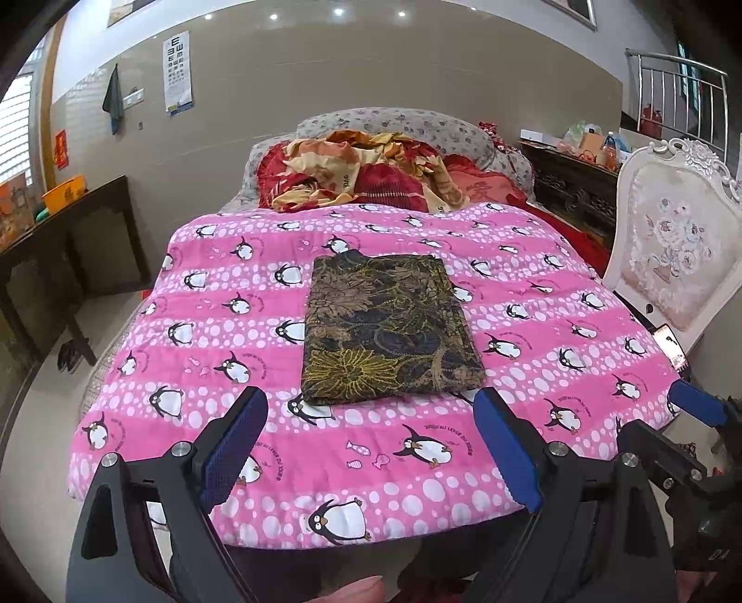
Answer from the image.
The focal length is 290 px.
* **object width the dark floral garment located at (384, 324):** 9.1 inches.
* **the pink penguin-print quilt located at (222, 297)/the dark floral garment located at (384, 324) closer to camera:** The dark floral garment.
